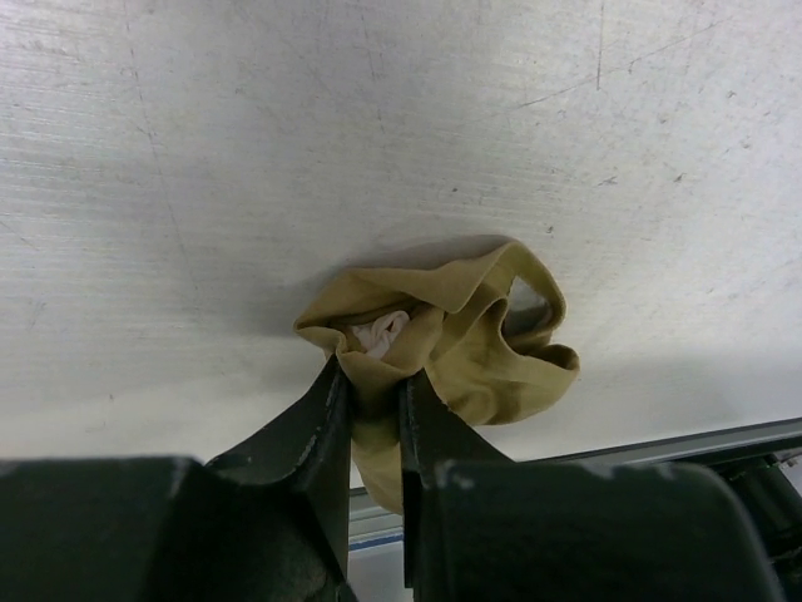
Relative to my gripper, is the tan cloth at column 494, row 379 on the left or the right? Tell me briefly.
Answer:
right
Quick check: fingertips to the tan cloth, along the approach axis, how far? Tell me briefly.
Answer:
Estimated 1.1 centimeters.
